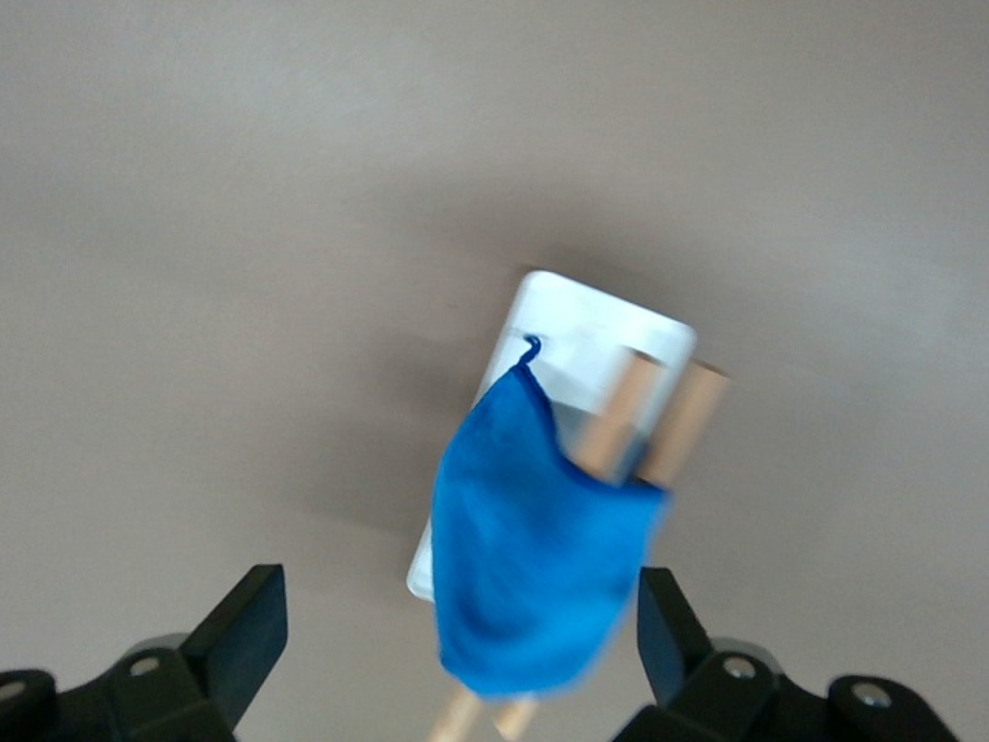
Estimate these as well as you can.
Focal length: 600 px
Compute the distance along the gripper's forward axis from the finger tips to the cloth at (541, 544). [inches] Just the number. 3.9
Relative to the gripper, how far over to the left or right is the cloth? [inches] Just the number. Positive means left. -1.1
